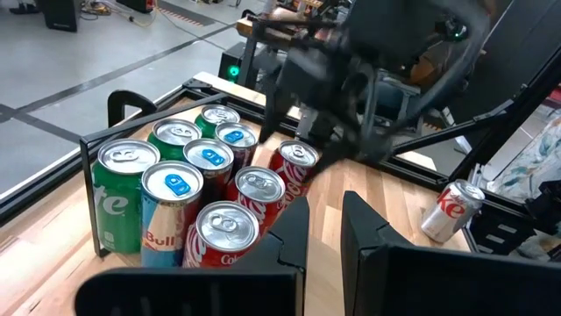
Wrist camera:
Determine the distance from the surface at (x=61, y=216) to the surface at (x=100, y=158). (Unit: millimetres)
About 199 millimetres

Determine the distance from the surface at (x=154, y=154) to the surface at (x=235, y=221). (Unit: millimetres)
About 113 millimetres

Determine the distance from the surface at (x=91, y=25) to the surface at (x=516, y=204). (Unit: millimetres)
About 3987 millimetres

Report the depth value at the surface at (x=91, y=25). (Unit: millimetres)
About 3136 millimetres

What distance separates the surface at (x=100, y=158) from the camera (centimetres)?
About 26.0 centimetres

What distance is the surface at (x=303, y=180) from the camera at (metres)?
About 0.350 metres

